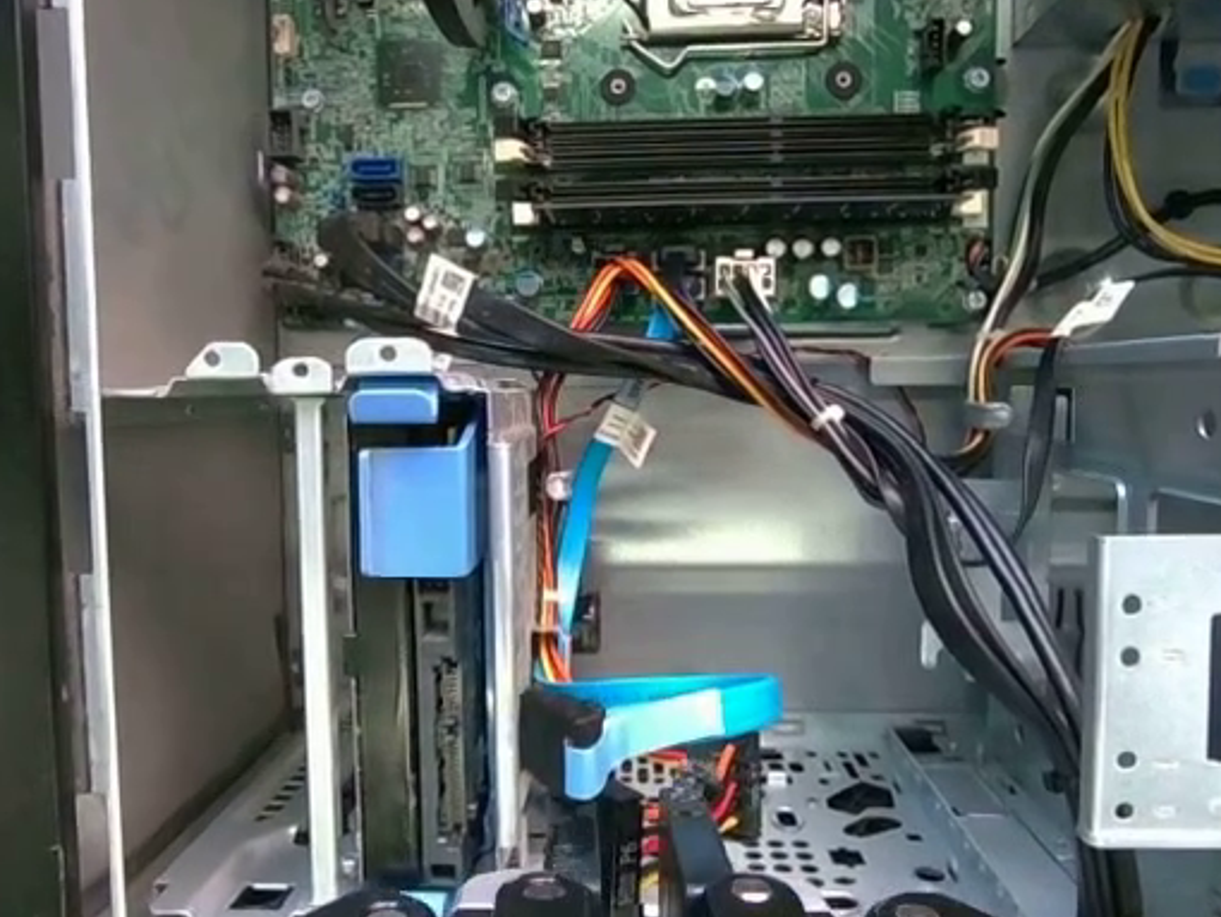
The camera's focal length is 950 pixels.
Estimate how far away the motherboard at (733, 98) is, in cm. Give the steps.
Actual size ≈ 24.4 cm
Endpoints: (274, 98), (997, 98)
Apparent size = 997 − 274 = 723 px
Depth = focal length × actual size ÷ apparent size = 950 × 24.4 ÷ 723 = 32.1 cm
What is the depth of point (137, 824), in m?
0.222
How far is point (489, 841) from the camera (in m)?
0.207
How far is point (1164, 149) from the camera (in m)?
0.318
